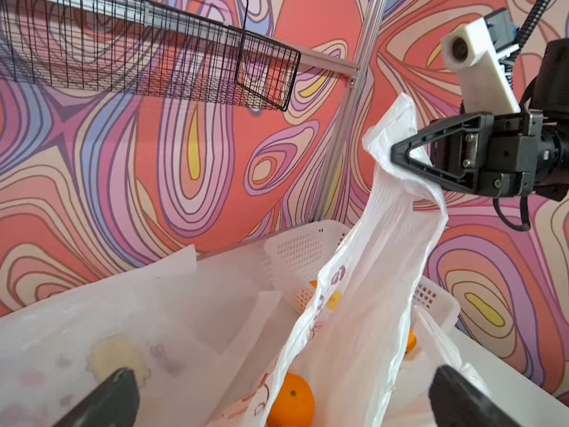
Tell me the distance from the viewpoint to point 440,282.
30.9 inches.
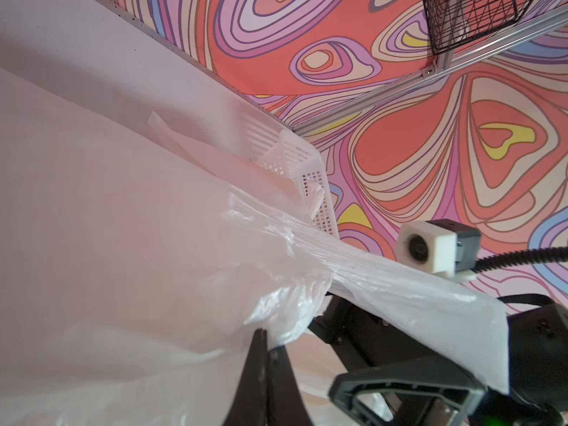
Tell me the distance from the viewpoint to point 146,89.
13.2 inches.
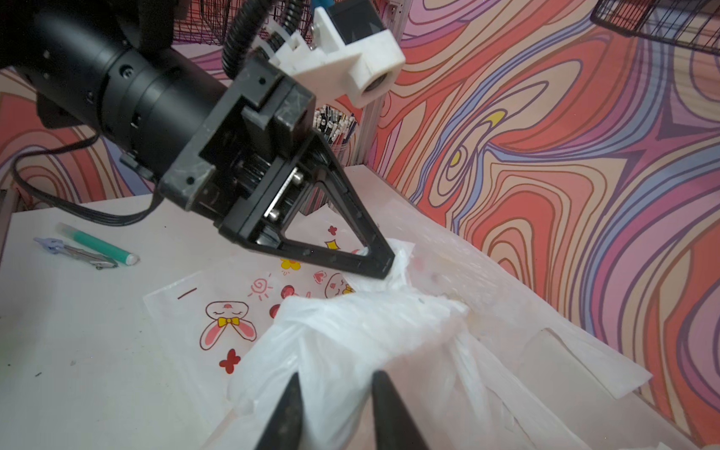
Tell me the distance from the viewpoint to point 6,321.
11.2 inches.
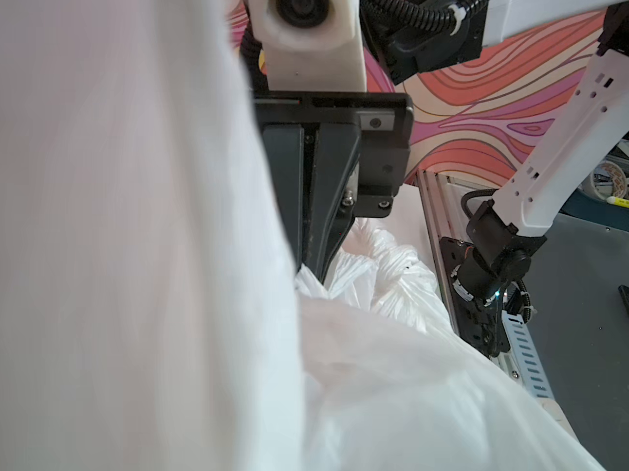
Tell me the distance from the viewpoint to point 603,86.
11.7 inches.
